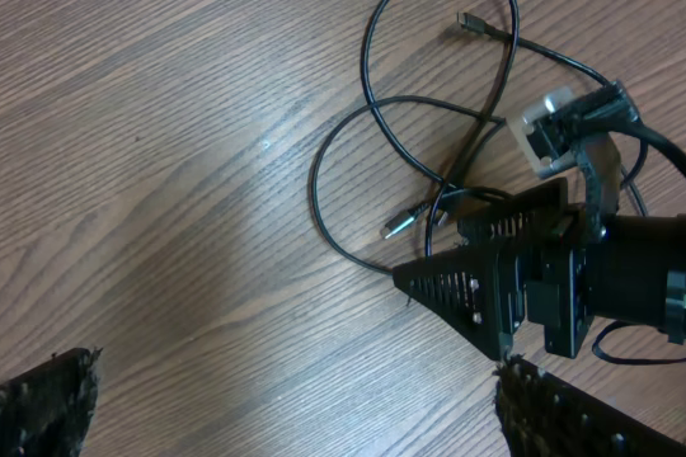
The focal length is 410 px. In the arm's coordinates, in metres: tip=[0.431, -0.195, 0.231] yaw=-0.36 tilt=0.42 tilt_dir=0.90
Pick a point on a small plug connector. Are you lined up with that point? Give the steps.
Small plug connector: at (471, 23)
Going straight down, the gripper lands at: (259, 254)
Error right in the image ~ 0.167 m
Error up in the image ~ 0.187 m
Image right, in the arm's axes = (cos(yaw), sin(yaw)) = (cos(-0.36), sin(-0.36)) = (0.936, -0.352)
Image up, in the arm's axes = (-sin(yaw), cos(yaw)) = (0.352, 0.936)
Move = error right * image right + error up * image up = 0.167 * (0.936, -0.352) + 0.187 * (0.352, 0.936) = (0.222, 0.116) m
Goal = tip + move = (0.431, -0.195) + (0.222, 0.116) = (0.653, -0.079) m
Length of the move = sqrt(0.222**2 + 0.116**2) = 0.250 m
Lined up (within 0.02 m)? 0.250 >= 0.02, so no
